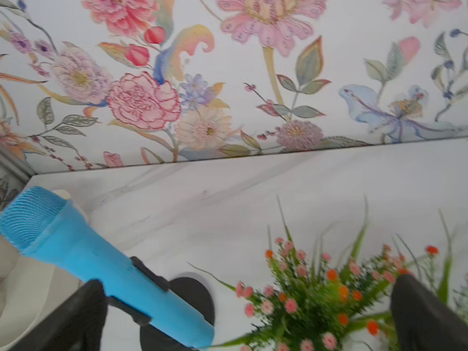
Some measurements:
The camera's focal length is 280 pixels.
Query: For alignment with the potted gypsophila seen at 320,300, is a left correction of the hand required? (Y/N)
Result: N.
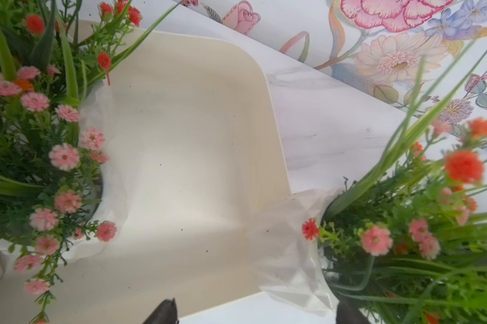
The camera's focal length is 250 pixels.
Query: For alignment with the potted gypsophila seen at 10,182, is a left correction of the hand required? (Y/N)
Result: Y.
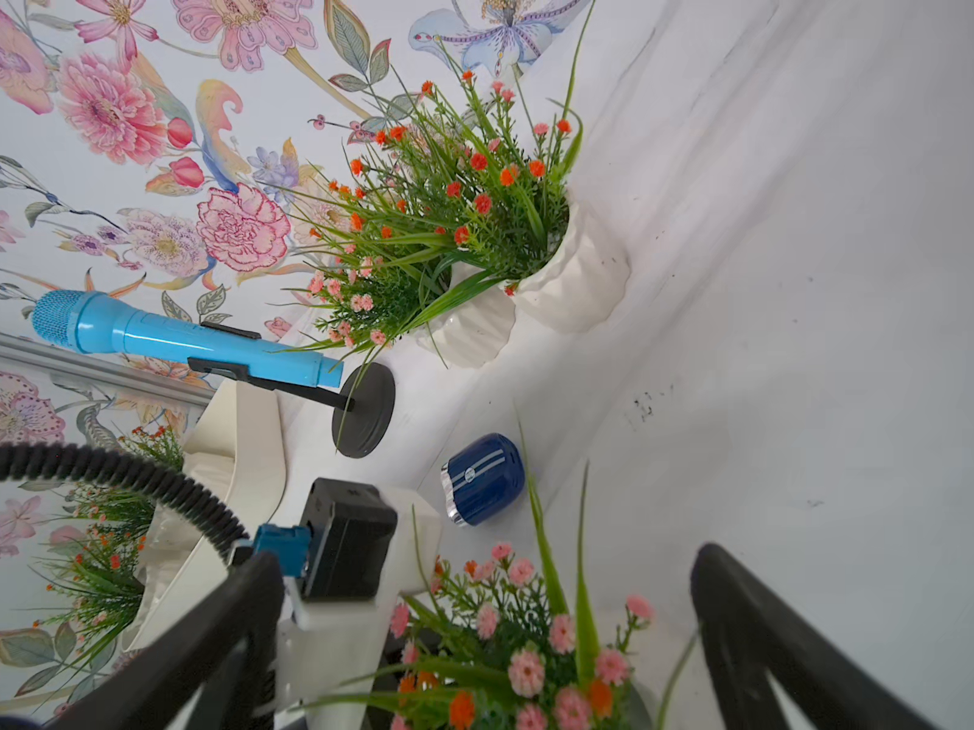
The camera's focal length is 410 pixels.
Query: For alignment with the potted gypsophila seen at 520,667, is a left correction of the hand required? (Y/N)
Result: N.
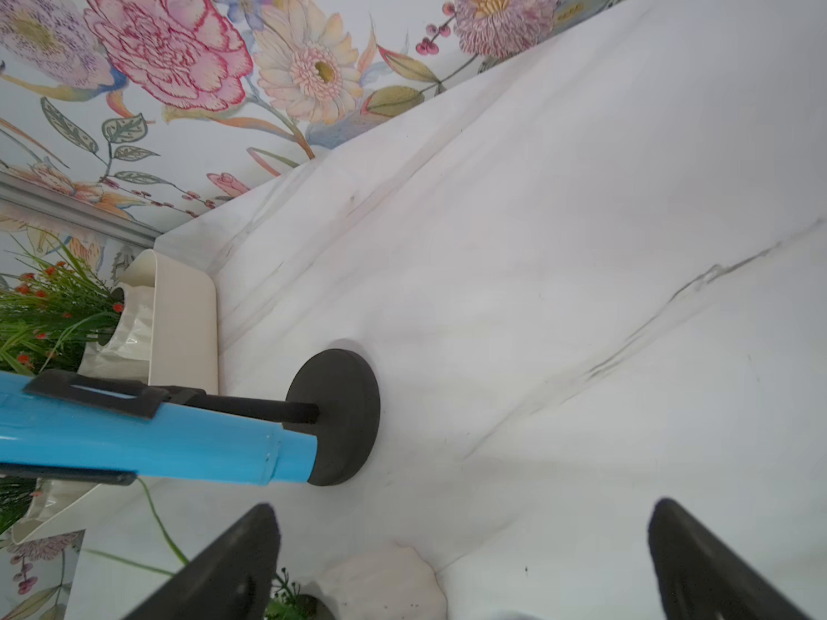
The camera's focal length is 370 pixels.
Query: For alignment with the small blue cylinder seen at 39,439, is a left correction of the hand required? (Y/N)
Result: Y.
